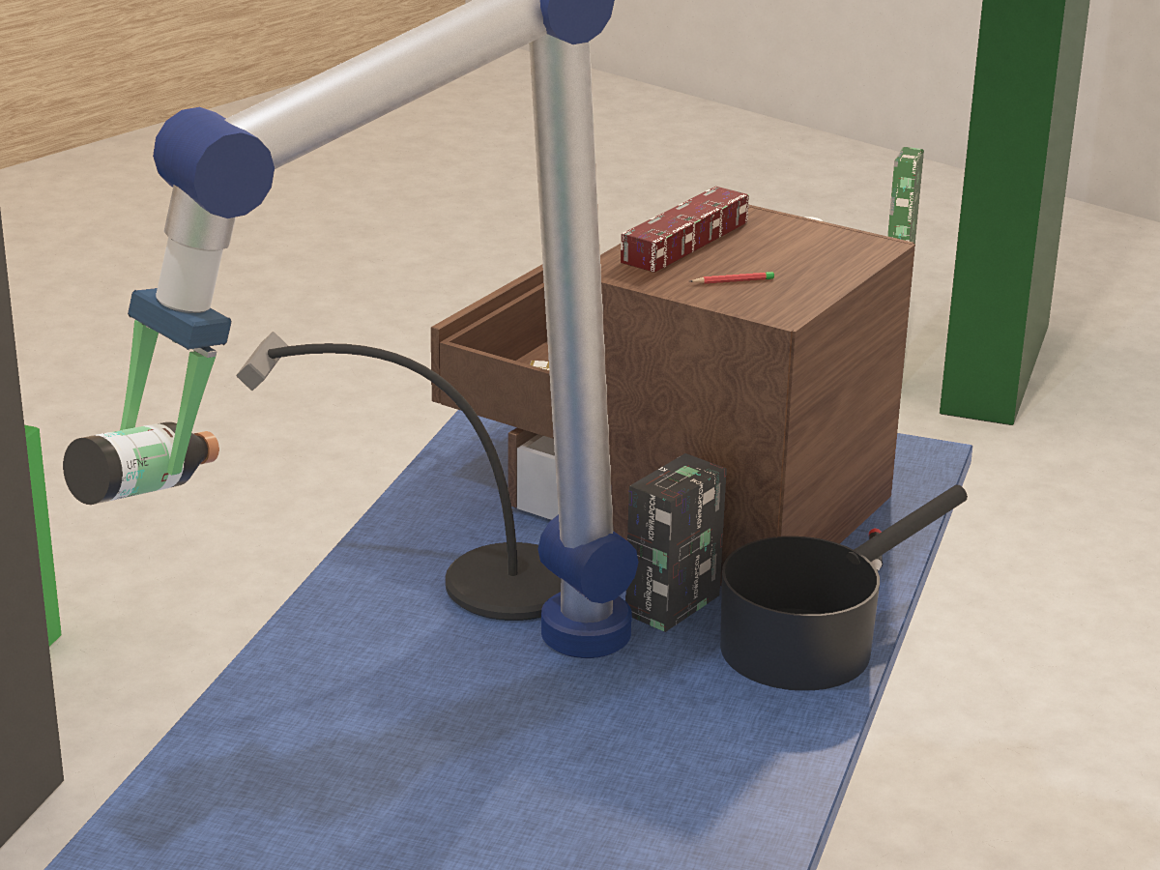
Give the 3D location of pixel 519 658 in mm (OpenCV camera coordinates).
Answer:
(-66, 243, 2308)

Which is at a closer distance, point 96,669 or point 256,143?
point 256,143

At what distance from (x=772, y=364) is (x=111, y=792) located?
1531 mm

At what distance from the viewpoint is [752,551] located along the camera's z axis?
235.6 centimetres

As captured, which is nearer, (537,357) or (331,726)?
(331,726)

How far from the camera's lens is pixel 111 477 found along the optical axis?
1861 mm

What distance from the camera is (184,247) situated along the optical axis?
6.040ft

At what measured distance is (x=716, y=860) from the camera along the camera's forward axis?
2001 mm

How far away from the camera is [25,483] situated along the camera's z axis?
3.089 meters

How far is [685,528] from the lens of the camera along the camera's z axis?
2.327 meters

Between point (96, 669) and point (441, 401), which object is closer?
point (441, 401)

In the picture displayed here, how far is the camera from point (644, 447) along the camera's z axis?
2438 mm

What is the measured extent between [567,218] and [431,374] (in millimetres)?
330

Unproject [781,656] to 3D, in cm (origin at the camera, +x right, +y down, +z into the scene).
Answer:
(21.3, 23.5, 224.5)

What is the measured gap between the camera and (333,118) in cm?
186.2

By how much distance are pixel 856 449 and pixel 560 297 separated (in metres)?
0.545

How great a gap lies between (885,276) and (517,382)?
450 mm
